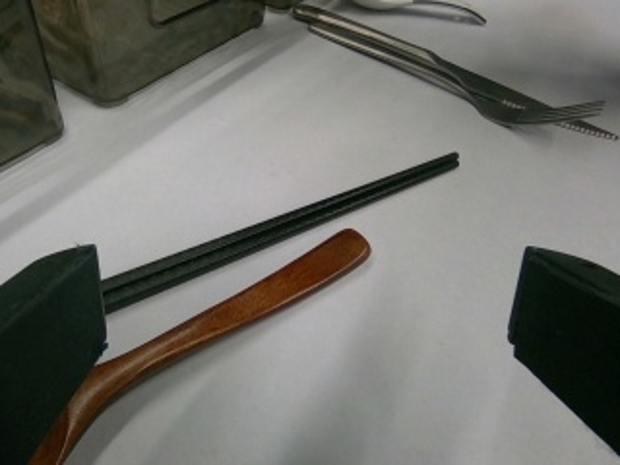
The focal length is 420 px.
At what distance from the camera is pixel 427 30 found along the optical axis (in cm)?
34.1

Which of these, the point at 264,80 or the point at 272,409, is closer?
the point at 272,409

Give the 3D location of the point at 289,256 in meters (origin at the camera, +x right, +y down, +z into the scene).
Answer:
(-0.009, 0.010, 0.172)

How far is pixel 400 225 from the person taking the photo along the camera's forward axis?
0.642 feet

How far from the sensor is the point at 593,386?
0.239 feet

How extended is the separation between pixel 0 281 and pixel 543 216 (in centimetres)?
24.1

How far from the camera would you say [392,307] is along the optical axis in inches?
6.56

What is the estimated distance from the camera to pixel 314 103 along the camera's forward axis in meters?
0.246

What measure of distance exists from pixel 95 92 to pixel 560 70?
0.328 metres

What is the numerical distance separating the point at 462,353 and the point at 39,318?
142 mm

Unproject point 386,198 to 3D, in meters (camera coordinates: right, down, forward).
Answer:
(0.036, -0.016, 0.206)

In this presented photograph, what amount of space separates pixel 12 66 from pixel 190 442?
153 millimetres

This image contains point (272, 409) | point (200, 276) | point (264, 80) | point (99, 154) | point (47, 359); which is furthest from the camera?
point (264, 80)

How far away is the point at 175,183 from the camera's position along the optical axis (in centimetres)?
18.5

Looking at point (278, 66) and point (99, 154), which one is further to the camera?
point (278, 66)

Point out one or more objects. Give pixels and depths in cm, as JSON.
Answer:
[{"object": "spoon handle", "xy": [237, 314], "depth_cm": 14.4}, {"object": "chopsticks", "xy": [285, 227], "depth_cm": 17.8}]

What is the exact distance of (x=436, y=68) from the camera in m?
0.291

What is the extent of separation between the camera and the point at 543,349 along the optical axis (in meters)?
0.081
